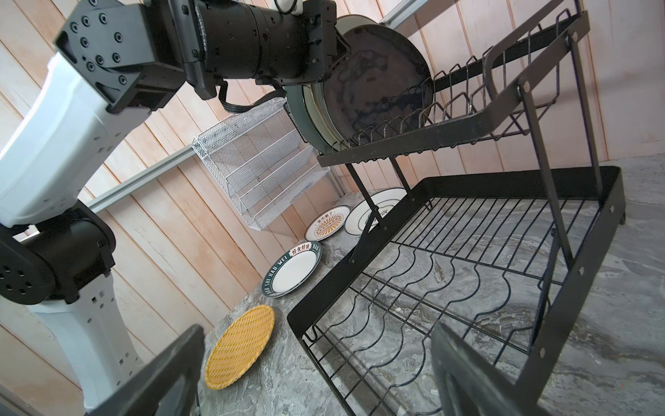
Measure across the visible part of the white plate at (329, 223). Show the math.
True size: about 17.8 cm
Edge pixels: (305, 238), (350, 209)
Size in the image = sqrt((350 - 305)^2 + (238 - 209)^2) = 54 px
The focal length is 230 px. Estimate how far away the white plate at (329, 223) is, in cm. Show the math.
Distance = focal length * true size / size in the image = 230 * 17.8 / 54 = 75.8 cm
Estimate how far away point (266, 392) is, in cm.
38.8
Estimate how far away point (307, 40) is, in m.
0.236
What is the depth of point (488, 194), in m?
0.428
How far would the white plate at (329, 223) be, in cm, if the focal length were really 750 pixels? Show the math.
Distance = focal length * true size / size in the image = 750 * 17.8 / 54 = 247.2 cm
